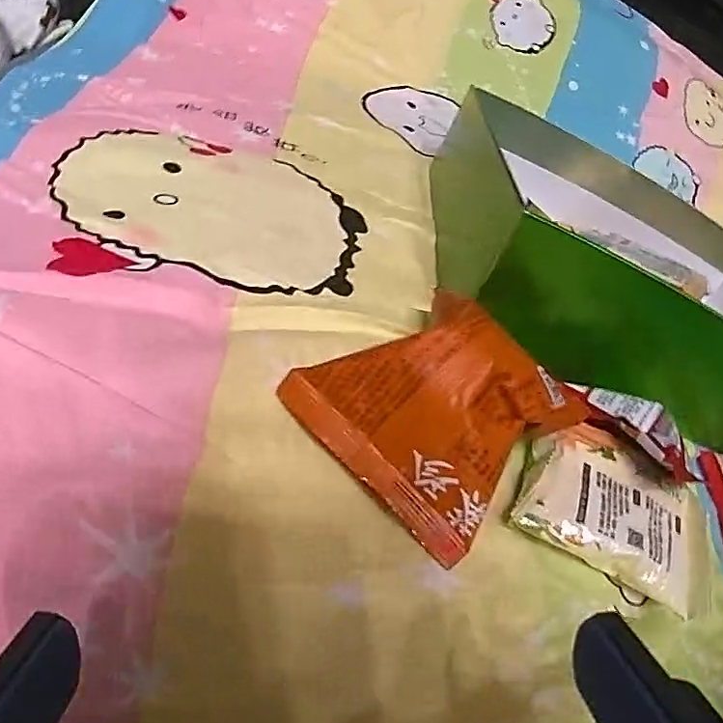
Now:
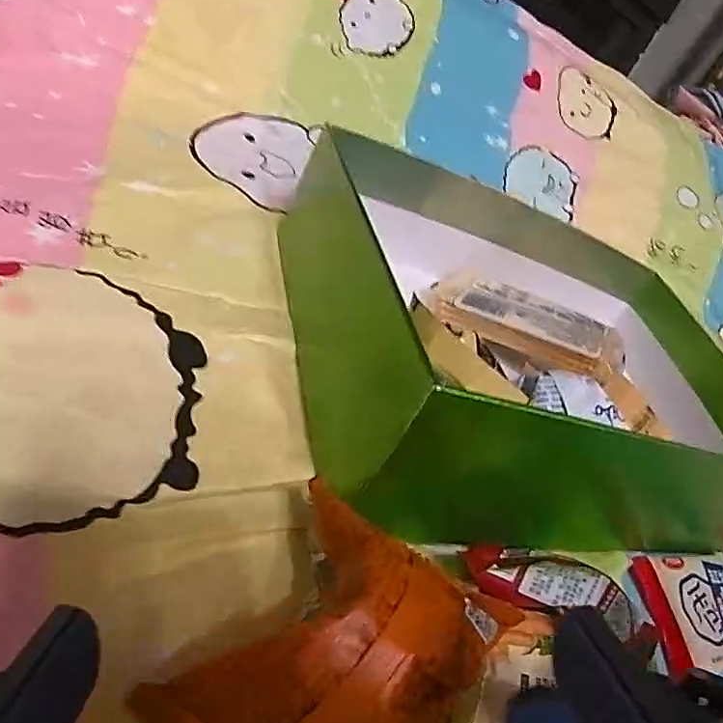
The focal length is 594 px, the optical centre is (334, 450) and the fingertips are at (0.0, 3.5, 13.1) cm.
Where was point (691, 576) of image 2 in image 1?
out of view
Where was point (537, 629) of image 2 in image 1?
[600, 439]
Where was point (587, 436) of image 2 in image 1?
[654, 293]
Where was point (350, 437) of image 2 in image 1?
[467, 279]
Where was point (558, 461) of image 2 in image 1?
[632, 329]
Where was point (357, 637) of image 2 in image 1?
[449, 343]
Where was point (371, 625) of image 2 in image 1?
[460, 336]
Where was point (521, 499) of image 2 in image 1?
[600, 347]
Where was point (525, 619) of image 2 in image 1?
[591, 423]
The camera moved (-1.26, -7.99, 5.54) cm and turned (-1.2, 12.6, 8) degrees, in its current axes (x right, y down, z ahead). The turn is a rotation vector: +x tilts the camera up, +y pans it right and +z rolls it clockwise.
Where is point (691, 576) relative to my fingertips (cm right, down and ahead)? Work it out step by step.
In image 1: out of view, so can't triangulate
Depth ≈ 25.3 cm
Right of the camera ≈ 17.9 cm
Down from the camera ≈ 6.3 cm
Offset = (right, down, depth) - fingertips = (17.9, 6.3, 25.3) - (0.0, 3.5, 13.1) = (17.9, 2.8, 12.2) cm
If I closed now, would that point be between the fingertips? no
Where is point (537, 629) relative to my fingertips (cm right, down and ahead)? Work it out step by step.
In image 1: (600, 439)
Lens distortion: too large to triangulate
Depth ≈ 18.2 cm
Right of the camera ≈ 6.7 cm
Down from the camera ≈ 6.0 cm
Offset = (right, down, depth) - fingertips = (6.7, 6.0, 18.2) - (0.0, 3.5, 13.1) = (6.7, 2.5, 5.1) cm
If I closed now, would that point be between the fingertips? no
